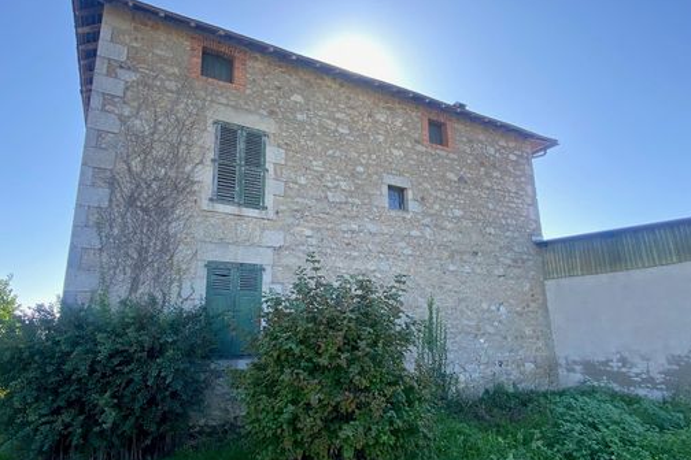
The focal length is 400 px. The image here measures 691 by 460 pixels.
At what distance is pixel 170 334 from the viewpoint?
4.62 m

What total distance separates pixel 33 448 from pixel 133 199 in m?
3.23

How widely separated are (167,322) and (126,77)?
389 cm

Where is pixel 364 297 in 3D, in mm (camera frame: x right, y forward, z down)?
(199, 4428, 762)

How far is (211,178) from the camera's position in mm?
6255

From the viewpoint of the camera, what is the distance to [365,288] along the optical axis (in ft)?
14.8

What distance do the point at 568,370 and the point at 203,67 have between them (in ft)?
32.2

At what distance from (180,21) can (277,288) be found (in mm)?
4665

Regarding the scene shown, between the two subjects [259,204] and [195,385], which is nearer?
[195,385]

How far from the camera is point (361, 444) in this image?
3.65 m

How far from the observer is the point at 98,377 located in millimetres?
4187

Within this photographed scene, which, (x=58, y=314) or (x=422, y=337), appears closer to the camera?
(x=58, y=314)

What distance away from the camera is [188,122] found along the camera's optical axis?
6281 mm

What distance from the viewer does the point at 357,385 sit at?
12.8 ft

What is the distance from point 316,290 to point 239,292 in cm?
203

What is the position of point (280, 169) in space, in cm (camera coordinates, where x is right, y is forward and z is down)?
(-115, 692, -106)

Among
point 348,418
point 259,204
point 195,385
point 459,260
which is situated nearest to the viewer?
point 348,418

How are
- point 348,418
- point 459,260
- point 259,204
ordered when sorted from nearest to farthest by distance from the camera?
point 348,418 → point 259,204 → point 459,260

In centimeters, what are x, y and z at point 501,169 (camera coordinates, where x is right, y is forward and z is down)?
(378, 1002, -148)

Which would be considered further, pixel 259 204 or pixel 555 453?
pixel 259 204

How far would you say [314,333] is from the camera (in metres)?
4.12

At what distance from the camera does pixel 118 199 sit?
5503 mm

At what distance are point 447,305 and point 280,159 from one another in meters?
4.40
